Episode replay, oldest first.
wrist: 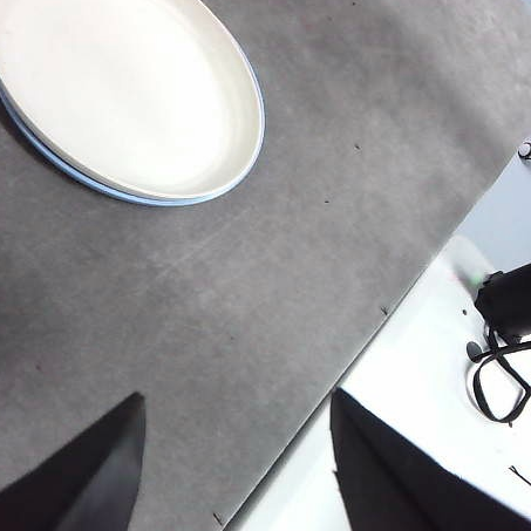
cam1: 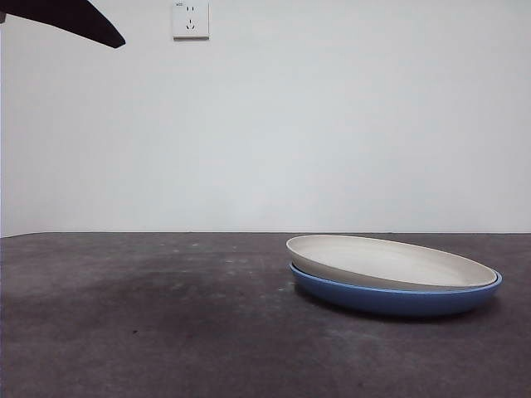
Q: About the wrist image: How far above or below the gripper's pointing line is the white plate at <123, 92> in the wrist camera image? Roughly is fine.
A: 6 centimetres up
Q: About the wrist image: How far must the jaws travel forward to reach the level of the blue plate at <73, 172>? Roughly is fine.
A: 24 centimetres
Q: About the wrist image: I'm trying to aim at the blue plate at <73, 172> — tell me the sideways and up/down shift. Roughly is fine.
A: 11 centimetres left and 2 centimetres up
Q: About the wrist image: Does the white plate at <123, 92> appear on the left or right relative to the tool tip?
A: Left
